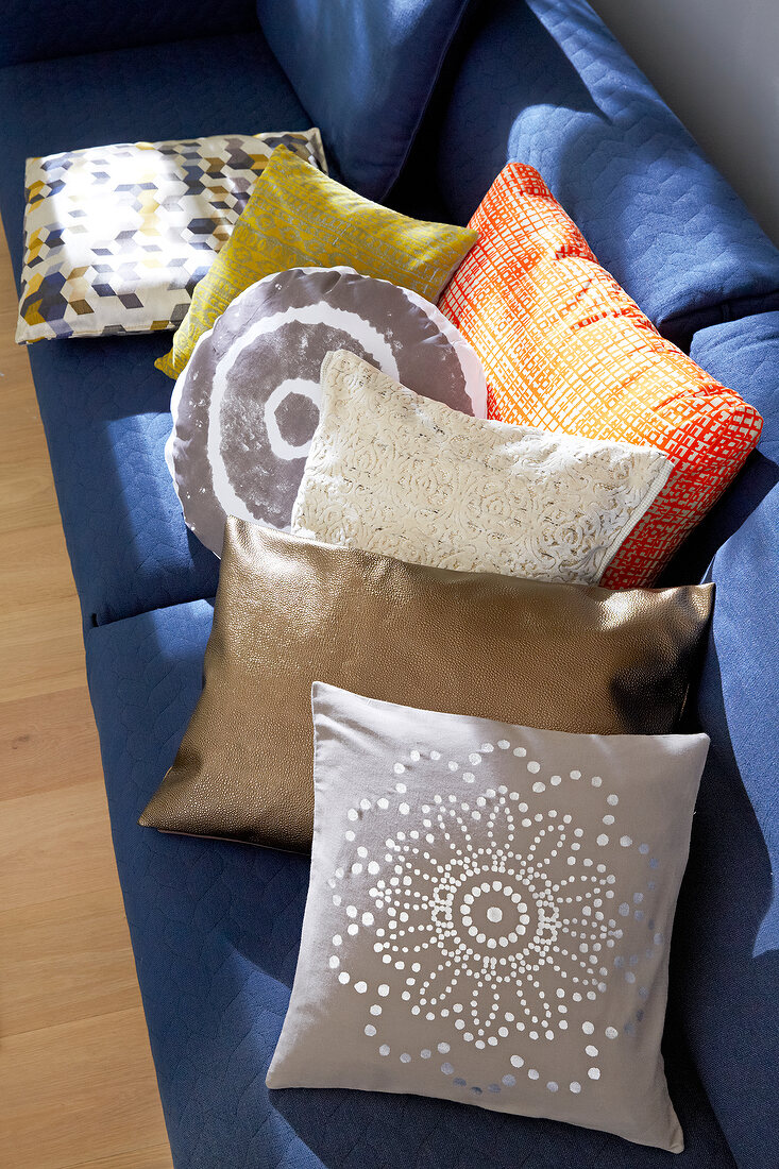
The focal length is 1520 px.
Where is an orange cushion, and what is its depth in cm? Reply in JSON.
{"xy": [590, 362], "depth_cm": 184.1}
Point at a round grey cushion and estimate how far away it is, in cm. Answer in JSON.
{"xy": [282, 385], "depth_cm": 200.2}
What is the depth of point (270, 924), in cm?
176.4
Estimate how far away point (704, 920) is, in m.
1.652
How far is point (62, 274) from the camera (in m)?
2.383
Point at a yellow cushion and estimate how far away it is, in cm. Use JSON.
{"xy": [316, 240], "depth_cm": 217.6}
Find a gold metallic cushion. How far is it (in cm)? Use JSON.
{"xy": [407, 667], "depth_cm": 170.8}
